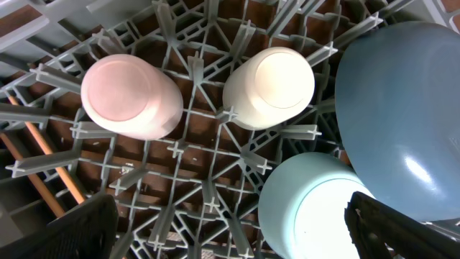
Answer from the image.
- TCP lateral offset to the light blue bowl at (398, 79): 13.7 cm to the right
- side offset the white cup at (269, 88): 3.1 cm to the right
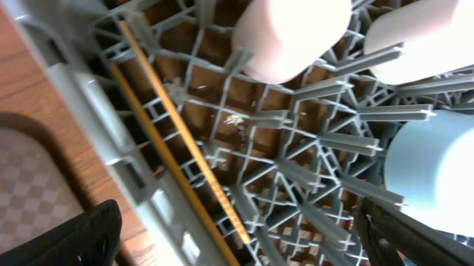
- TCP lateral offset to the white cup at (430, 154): 16.5 cm to the right
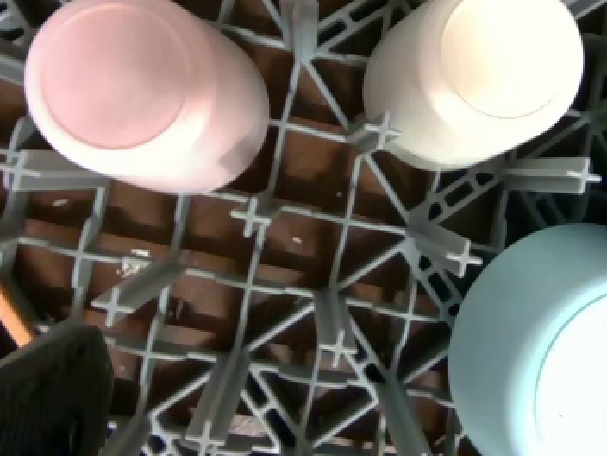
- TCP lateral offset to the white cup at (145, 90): 6.9 cm to the left
